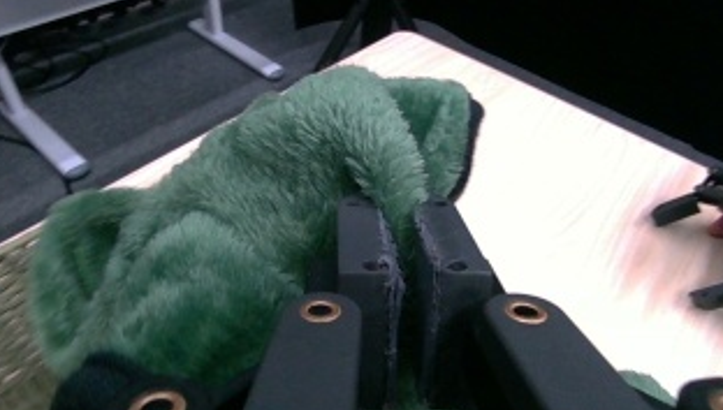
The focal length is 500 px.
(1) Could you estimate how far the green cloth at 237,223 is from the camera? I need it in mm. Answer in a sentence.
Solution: From the viewpoint of this photo, the green cloth at 237,223 is 110 mm away.
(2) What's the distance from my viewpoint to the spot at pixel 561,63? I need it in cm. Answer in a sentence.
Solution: In this image, the depth of the spot at pixel 561,63 is roughly 139.3 cm.
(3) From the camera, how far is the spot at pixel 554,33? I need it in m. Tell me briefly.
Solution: The spot at pixel 554,33 sits 1.367 m from the camera.
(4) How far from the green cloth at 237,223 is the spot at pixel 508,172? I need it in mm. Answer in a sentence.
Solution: The 3D distance between the spot at pixel 508,172 and the green cloth at 237,223 comes to 470 mm.
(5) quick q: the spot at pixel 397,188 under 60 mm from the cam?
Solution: No
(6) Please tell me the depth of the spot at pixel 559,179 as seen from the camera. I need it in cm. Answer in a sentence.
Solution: The spot at pixel 559,179 lies at roughly 54.1 cm from the camera.
